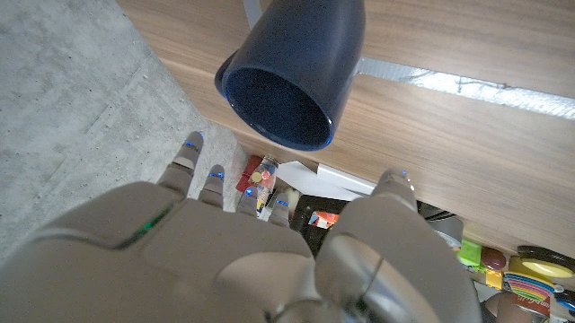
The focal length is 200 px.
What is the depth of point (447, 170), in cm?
27.5
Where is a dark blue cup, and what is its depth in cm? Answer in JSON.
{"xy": [287, 75], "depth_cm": 10.2}
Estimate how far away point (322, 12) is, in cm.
11.9
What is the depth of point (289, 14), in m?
0.12
